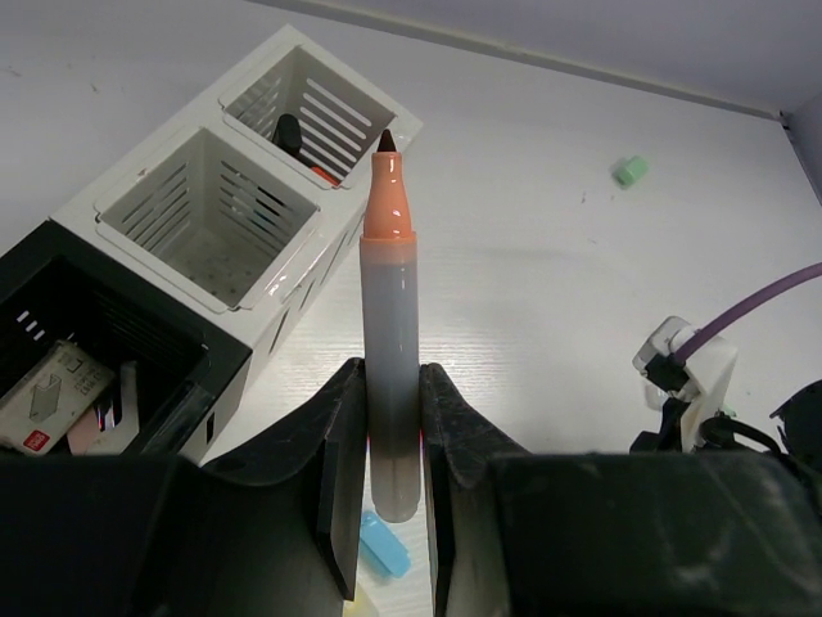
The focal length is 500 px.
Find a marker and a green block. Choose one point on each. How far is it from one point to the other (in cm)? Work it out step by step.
Marker: at (389, 238), depth ≈ 11.6 cm
Green block: at (629, 174), depth ≈ 56.6 cm
Difference in the image plane ≈ 28.8 cm
Depth difference = 56.6 - 11.6 = 45.0 cm
Total distance = √(difference in the image plane² + depth difference²) = √(28.8² + 45.0²) = 53.4 cm
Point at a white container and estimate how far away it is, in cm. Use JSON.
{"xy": [218, 217], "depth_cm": 33.0}
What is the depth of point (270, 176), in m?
0.267
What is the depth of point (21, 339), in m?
0.223
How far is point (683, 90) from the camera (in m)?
0.736
